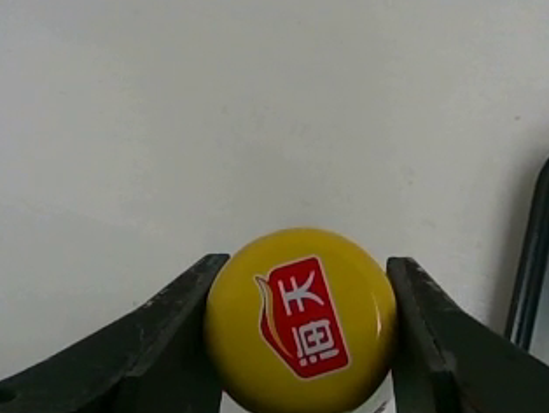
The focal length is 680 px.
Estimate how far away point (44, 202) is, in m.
0.34
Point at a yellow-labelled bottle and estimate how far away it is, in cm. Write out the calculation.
Pixel: (301, 310)
Endpoints: (205, 323), (393, 341)
Size in pixels = sqrt((393 - 205)^2 + (341 - 323)^2) = 189 px
Actual size: about 3.2 cm
Distance = focal length * actual size / size in pixels = 680 * 3.2 / 189 = 11.5 cm
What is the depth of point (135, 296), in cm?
32.4
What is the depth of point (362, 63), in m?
0.35
